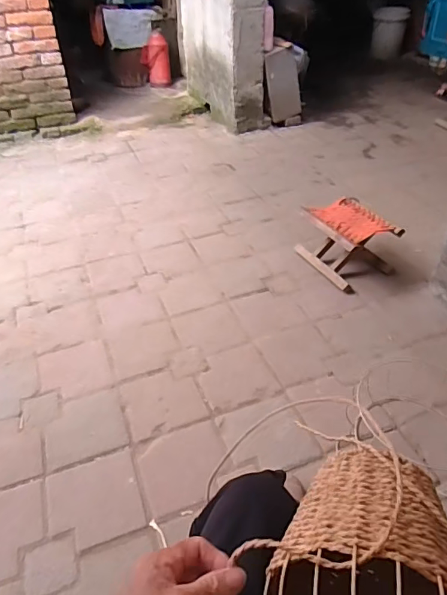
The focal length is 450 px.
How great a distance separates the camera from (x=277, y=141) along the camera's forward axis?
2.512 metres

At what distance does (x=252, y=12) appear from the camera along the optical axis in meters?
2.340

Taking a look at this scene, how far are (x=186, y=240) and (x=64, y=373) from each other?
74.6 cm

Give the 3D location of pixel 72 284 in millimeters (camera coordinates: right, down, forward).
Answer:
(-534, -46, 1593)

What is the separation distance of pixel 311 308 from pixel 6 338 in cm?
96.8

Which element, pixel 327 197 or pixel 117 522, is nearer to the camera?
pixel 117 522

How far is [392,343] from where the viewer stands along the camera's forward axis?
4.390 ft

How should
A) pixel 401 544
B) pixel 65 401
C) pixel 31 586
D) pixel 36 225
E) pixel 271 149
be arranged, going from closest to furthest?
pixel 401 544 → pixel 31 586 → pixel 65 401 → pixel 36 225 → pixel 271 149

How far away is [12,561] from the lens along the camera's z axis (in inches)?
34.71

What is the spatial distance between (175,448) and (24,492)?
13.42 inches

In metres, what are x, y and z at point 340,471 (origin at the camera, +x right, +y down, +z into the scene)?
(0.114, 0.170, 0.440)

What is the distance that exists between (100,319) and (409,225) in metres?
1.258

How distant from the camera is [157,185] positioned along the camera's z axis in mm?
2199

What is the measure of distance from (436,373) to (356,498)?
3.231 ft

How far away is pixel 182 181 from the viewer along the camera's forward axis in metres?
2.228

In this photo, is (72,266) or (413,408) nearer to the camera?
(413,408)

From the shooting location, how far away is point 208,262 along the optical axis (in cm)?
165.3

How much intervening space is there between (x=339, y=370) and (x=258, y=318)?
29.9 cm

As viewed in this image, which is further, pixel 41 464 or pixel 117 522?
pixel 41 464

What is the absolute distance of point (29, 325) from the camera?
1449 mm

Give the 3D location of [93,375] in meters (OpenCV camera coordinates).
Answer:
(-0.363, 0.217, 1.264)

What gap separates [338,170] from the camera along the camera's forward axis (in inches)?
89.69

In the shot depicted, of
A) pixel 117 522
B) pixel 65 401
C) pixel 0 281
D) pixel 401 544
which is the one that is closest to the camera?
pixel 401 544
